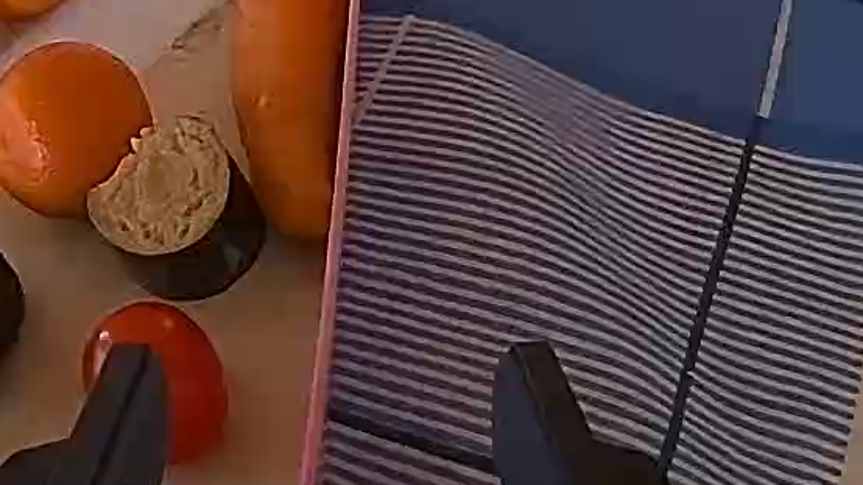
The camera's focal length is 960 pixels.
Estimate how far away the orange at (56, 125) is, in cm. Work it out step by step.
Real size ≈ 3.8 cm
Edge pixels: (7, 190), (111, 54)
Apparent size = √((111 - 7)² + (190 - 54)²) = 171 px
Depth = focal length × real size / apparent size = 960 × 3.8 / 171 = 21.3 cm
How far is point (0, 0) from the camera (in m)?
0.258
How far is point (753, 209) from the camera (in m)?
0.202
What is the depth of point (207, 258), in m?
0.190
